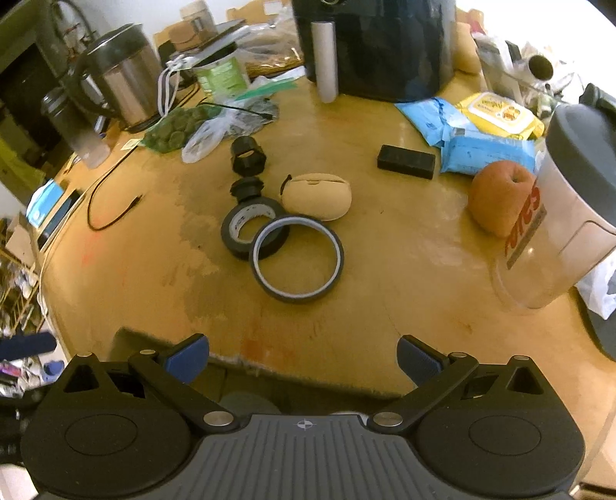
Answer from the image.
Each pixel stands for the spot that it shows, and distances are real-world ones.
Between pixel (482, 348) and pixel (65, 230), the distance is sixty-nine centimetres.
In camera coordinates, pixel (346, 223) has a depth of thirty centimetres.
Pixel (476, 262) is at a depth of twenty-five centimetres.
The range from the camera to pixel (457, 54) is thirty-eight centimetres.
The real-world distance between pixel (457, 54) and pixel (476, 262) is approximately forty-five centimetres.
